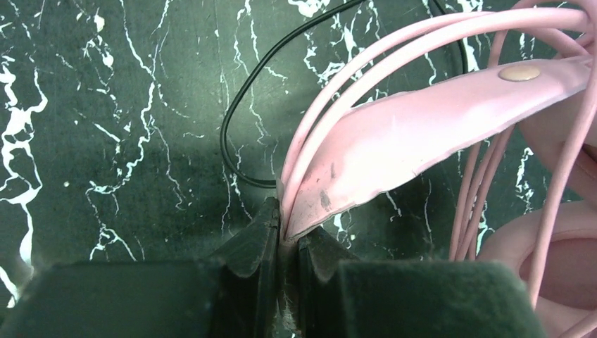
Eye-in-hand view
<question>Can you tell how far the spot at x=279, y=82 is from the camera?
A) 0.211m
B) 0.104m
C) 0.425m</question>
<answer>A</answer>
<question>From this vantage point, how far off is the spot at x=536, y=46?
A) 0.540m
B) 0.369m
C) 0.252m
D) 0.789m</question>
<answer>C</answer>
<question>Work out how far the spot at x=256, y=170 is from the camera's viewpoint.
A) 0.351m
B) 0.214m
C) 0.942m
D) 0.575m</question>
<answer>B</answer>
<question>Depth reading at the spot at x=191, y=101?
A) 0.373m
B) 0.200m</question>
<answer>B</answer>
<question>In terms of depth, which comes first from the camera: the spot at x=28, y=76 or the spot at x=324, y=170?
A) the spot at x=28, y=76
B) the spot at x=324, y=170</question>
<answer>B</answer>
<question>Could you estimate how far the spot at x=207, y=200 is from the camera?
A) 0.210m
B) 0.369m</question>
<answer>A</answer>
